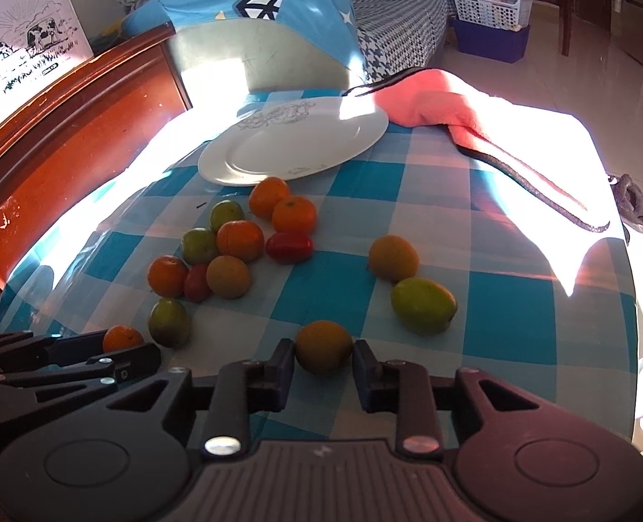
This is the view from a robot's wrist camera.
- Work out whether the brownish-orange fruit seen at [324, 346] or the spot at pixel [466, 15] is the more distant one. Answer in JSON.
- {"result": "spot at pixel [466, 15]"}
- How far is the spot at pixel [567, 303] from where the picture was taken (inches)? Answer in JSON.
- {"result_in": 6.4}
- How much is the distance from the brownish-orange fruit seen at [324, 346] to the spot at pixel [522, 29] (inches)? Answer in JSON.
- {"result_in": 72.9}
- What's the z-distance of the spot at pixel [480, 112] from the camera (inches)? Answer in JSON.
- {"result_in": 9.8}
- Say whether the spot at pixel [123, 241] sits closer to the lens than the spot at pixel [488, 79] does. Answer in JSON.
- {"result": true}
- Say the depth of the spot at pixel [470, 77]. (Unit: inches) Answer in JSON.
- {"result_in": 47.5}
